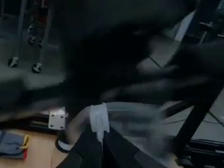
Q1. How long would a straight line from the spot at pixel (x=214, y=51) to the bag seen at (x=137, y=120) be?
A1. ~8.0 cm

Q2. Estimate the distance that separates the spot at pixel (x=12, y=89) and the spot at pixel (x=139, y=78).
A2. ~8.5 cm

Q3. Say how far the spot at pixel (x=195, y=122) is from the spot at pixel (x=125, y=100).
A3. ~60.0 cm

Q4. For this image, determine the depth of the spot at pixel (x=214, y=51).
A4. ~16.7 cm

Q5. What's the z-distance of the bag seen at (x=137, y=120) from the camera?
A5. ~13.8 cm

